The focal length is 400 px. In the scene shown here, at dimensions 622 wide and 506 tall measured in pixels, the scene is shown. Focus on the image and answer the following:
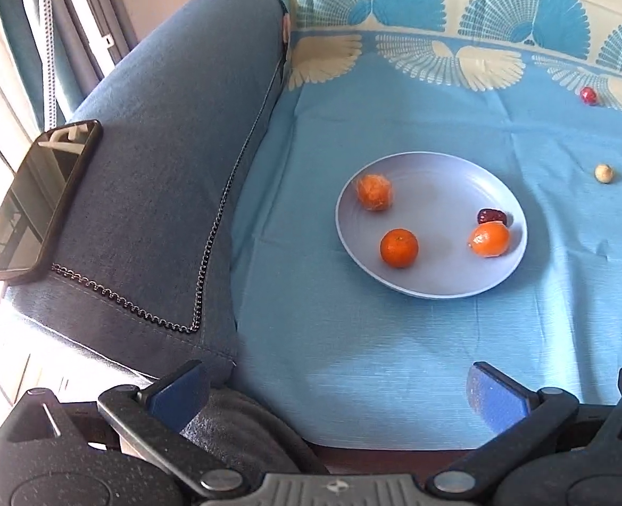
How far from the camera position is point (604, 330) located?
304 mm

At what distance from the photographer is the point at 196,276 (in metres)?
0.336

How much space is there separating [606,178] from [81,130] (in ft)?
1.981

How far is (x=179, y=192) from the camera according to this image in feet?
1.089

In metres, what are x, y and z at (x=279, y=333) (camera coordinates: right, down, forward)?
(-0.028, 0.070, 0.344)

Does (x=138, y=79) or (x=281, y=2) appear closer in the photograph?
(x=138, y=79)

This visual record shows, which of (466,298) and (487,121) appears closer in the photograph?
(466,298)

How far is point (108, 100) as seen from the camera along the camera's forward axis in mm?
346

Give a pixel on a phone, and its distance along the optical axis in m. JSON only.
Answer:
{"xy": [38, 201], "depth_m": 0.256}

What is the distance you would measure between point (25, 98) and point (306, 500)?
1101 millimetres

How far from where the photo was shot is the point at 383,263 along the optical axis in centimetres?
37.5

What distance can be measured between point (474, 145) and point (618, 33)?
0.486 meters

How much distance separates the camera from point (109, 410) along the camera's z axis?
81mm

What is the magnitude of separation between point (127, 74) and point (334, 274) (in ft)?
1.044

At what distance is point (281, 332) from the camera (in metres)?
0.345

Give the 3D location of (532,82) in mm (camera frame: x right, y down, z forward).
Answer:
(373, -298, 558)

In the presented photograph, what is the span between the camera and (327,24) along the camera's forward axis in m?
0.626

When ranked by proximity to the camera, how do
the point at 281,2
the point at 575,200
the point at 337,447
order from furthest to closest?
the point at 281,2
the point at 575,200
the point at 337,447
